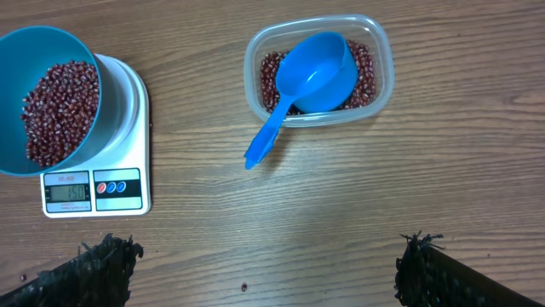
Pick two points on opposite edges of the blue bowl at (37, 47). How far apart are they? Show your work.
Real size ~ 15.6 cm
Edges: (60, 29), (60, 169)
Size in the image = 169 - 29 = 140 px
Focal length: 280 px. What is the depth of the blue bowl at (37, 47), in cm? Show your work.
Depth = focal length * real size / size in the image = 280 * 15.6 / 140 = 31.2 cm
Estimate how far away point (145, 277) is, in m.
0.369
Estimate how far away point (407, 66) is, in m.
0.360
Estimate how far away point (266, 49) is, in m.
0.334
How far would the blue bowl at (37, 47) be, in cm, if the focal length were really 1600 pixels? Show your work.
Depth = focal length * real size / size in the image = 1600 * 15.6 / 140 = 178.3 cm
